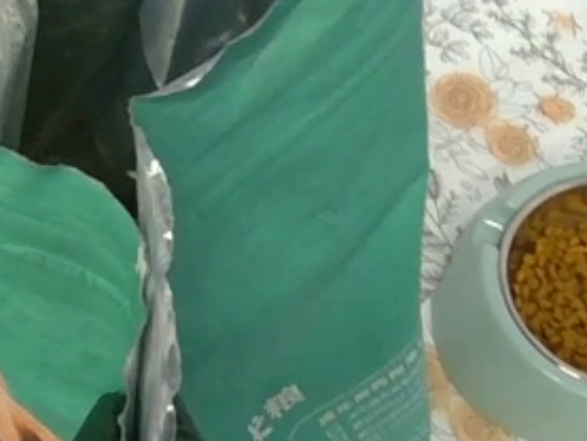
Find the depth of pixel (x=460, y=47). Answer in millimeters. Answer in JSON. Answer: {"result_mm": 610}
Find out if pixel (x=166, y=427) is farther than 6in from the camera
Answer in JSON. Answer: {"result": false}
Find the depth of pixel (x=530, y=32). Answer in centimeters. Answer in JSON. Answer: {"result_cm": 62.0}
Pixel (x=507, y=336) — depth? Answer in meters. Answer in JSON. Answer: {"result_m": 0.465}
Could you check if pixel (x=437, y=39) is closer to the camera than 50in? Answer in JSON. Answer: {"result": true}
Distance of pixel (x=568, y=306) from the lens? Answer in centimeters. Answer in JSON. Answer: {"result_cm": 50.1}
